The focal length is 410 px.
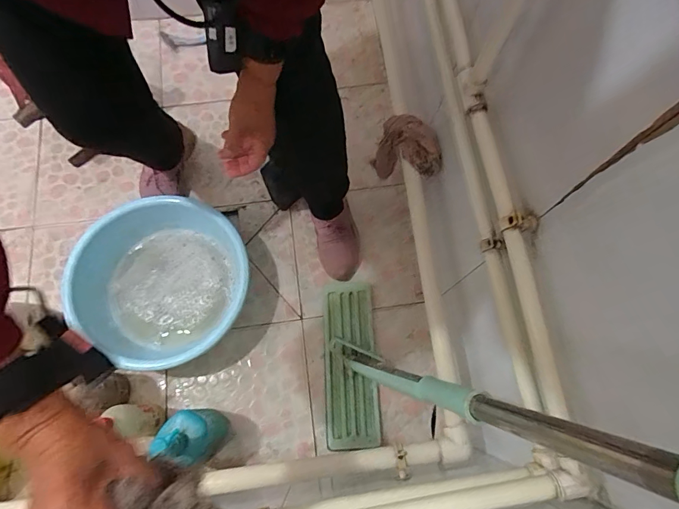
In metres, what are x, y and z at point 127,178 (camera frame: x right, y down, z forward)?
(-0.518, -0.186, 1.019)

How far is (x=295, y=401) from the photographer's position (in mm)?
869

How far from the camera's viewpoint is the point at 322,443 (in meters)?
0.835

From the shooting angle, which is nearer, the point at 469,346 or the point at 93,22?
the point at 93,22

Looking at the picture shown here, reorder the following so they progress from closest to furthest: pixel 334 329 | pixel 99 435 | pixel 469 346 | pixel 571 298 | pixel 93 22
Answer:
pixel 99 435 → pixel 571 298 → pixel 93 22 → pixel 469 346 → pixel 334 329

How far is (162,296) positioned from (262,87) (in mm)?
586

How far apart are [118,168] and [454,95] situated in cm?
83.6

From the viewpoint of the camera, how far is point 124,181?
3.345 ft

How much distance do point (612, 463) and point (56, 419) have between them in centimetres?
37.9

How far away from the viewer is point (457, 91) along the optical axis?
1.809 ft

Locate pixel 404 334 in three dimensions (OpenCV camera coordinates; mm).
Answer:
(150, 184, 932)

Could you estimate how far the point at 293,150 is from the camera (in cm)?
87.5

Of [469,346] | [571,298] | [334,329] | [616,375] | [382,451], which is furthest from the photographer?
[334,329]

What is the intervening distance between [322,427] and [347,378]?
0.109m

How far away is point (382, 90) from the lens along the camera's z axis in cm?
102.6

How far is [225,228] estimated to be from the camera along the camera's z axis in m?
0.874

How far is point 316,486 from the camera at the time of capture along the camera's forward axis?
82.8 centimetres

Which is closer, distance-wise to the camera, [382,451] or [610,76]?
[610,76]

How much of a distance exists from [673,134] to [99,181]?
1.093 m

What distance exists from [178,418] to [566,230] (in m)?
0.666

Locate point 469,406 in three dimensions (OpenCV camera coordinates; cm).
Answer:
(11.9, 13.8, 36.9)

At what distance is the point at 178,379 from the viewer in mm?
894

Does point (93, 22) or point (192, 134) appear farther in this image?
point (192, 134)
